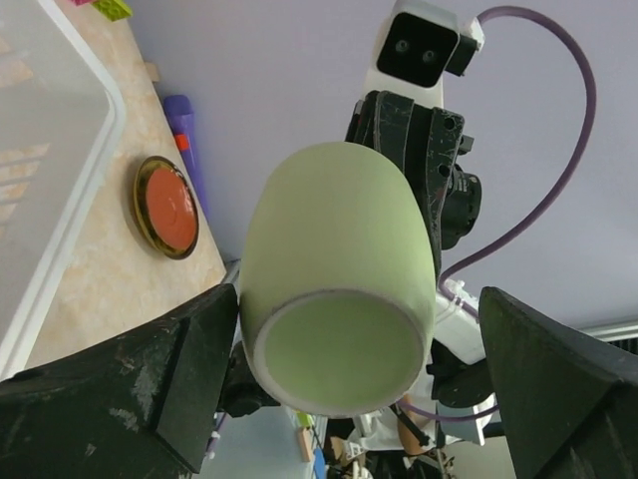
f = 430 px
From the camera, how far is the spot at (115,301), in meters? 0.521 meters
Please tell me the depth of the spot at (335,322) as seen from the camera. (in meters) 0.133 meters
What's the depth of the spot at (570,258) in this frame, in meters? 0.780 meters
